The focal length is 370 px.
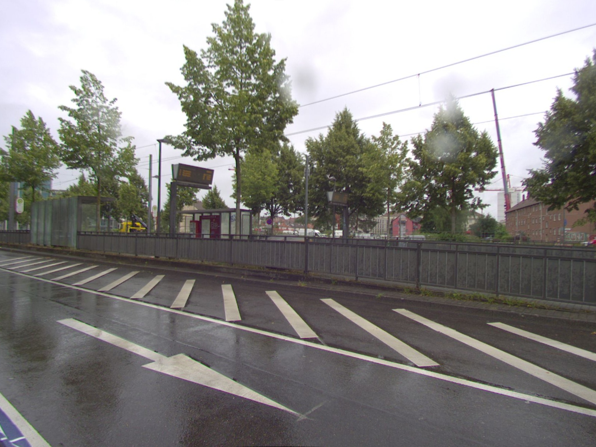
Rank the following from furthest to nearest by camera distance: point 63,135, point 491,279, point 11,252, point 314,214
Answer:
point 314,214 > point 11,252 > point 63,135 > point 491,279

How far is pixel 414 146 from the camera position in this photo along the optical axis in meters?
29.9

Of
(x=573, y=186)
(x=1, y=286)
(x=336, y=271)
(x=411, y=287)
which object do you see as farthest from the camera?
(x=573, y=186)

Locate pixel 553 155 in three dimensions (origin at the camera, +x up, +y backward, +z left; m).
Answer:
(4.36, -25.27, -16.84)

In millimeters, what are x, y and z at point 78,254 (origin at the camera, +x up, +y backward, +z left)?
(-1478, -17556, 10620)

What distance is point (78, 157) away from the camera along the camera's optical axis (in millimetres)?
16847

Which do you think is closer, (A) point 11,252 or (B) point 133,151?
(B) point 133,151

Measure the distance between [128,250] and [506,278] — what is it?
13413mm

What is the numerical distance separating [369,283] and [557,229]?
8295cm

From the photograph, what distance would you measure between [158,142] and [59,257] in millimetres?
8928

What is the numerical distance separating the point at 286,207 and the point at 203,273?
28358 mm

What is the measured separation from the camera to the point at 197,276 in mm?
10974

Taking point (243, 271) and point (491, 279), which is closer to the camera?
point (491, 279)

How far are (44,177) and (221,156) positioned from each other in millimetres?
18062

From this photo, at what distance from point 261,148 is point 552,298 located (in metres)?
8.95

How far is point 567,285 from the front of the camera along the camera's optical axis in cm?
623

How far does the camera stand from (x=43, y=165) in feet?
74.2

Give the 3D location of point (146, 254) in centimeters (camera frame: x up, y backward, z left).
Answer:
(-119, -1408, 582)

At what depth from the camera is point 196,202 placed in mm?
32855

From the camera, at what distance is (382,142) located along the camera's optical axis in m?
20.6

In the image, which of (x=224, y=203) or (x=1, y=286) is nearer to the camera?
(x=1, y=286)

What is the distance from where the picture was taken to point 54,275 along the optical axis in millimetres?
11800

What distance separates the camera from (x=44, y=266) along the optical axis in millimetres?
14568
